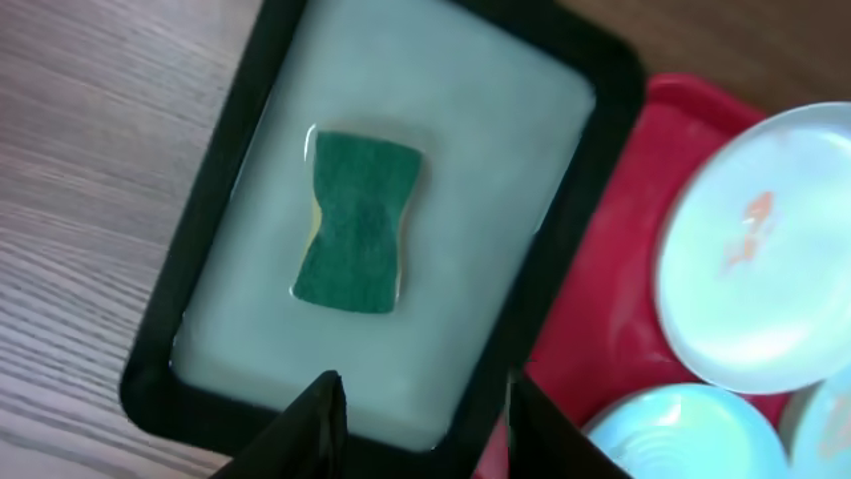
Query: Left/right offset of the green sponge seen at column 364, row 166 with respect to the end effector, in millimetres? Number only. Count right as positive.
Result: -30
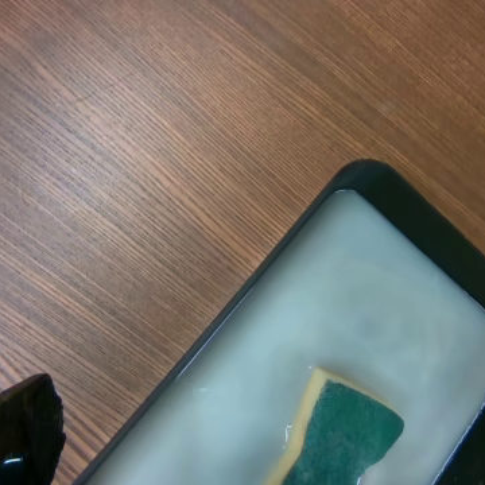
Query: Left/right offset of the green sponge with respect to the end effector, in millimetres? Number only. Use signs: + is right.
Result: +38
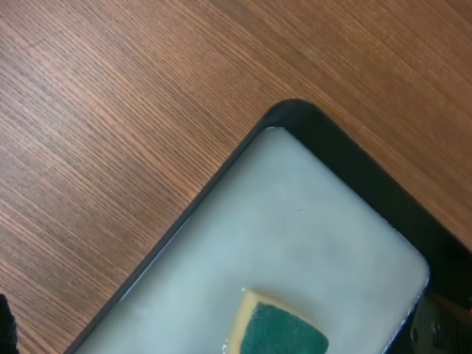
Query: Left/right offset of the green sponge with respect to the end effector, in millimetres? Number only. Positive means right.
Result: +39
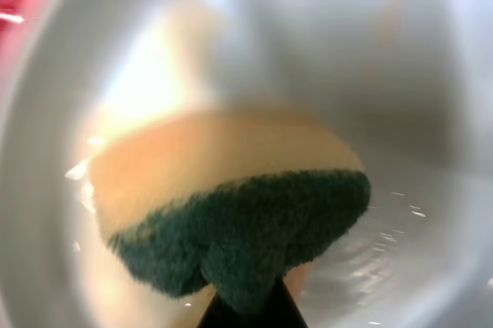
Query: Left/right offset of the dark green sponge with respect to the end effector, in millimetres? Number only. Positive means right.
Result: -6
